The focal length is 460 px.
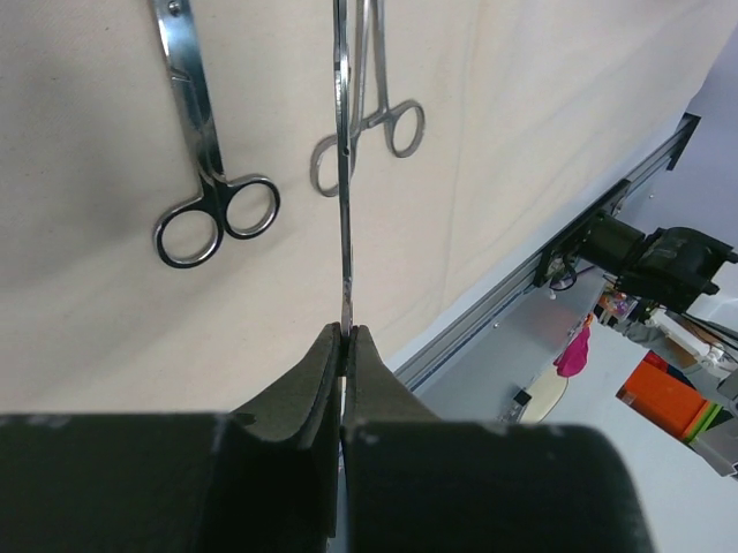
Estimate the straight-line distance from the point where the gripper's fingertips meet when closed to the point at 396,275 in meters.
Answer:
0.15

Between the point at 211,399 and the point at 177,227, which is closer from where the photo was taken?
the point at 177,227

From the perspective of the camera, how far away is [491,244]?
38.1 centimetres

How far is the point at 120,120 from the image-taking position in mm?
130

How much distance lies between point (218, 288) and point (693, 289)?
48.8 cm

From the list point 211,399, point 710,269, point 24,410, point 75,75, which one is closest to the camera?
point 75,75

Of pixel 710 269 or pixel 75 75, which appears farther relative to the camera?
pixel 710 269

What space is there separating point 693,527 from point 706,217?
2.14 metres

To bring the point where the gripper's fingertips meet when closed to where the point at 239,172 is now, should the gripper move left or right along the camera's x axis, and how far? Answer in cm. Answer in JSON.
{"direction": "left", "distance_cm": 4.3}

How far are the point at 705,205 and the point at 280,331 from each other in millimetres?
794

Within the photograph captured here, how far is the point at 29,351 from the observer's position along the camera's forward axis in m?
0.15

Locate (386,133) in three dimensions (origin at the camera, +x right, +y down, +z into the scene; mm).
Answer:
(10, -70, 214)

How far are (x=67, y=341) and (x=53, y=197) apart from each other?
2.16 inches

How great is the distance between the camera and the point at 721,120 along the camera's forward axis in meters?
0.66

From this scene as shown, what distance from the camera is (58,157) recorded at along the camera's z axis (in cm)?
12.4

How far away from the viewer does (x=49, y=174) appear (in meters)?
0.12

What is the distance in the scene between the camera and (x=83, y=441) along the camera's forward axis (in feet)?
0.10

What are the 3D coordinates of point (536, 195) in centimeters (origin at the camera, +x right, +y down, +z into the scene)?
(14.8, -7.5, 39.3)

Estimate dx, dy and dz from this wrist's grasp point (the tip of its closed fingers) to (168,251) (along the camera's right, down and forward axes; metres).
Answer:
(-0.068, -0.028, 0.016)

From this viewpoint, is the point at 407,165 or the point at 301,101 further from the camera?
the point at 407,165

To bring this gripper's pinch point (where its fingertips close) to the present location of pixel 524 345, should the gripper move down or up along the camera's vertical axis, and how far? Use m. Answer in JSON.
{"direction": "down", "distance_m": 0.082}

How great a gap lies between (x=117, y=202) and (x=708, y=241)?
1.815 feet

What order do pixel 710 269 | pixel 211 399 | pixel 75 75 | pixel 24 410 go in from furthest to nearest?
pixel 710 269 → pixel 211 399 → pixel 24 410 → pixel 75 75

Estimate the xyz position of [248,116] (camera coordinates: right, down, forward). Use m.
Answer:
(-0.042, -0.058, 0.159)

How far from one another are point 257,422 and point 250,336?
16.0cm

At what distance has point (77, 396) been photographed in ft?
0.56

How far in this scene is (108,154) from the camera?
133 millimetres
